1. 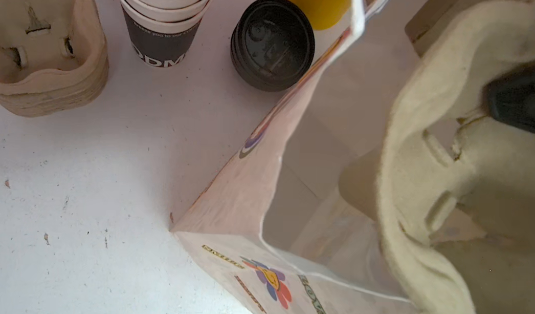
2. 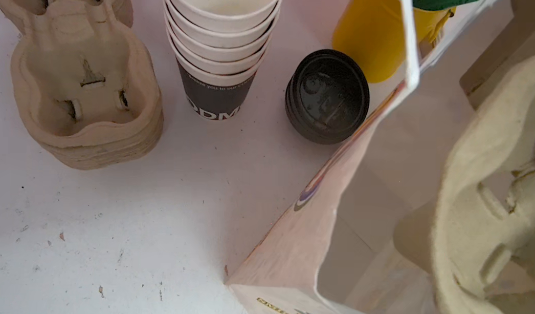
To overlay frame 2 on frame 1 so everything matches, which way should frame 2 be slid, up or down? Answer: up
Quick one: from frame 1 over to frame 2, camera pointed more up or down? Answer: up
